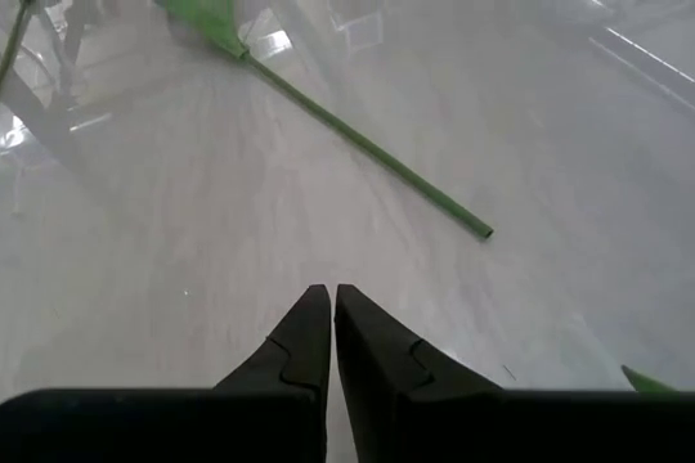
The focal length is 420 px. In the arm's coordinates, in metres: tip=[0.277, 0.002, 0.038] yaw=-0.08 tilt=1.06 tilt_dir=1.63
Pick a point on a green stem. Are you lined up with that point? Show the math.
Green stem: pixel (426, 188)
Spot straight below the gripper: (354, 362)
Gap right in the image ≈ 0.038 m
Gap up in the image ≈ 0.069 m
Image right, in the arm's axes = (cos(yaw), sin(yaw)) = (cos(-0.08), sin(-0.08)) = (0.997, -0.080)
Image up, in the arm's axes = (-sin(yaw), cos(yaw)) = (0.080, 0.997)
Move = gap right · image right + gap up · image up = 0.038 · (0.997, -0.080) + 0.069 · (0.080, 0.997) = (0.043, 0.066) m
Target = tip + move = (0.277, 0.002) + (0.043, 0.066) = (0.320, 0.068) m
Length of the move = √(0.043² + 0.066²) = 0.079 m
Lined up (within 0.02 m)? 0.079 ≥ 0.02, so no
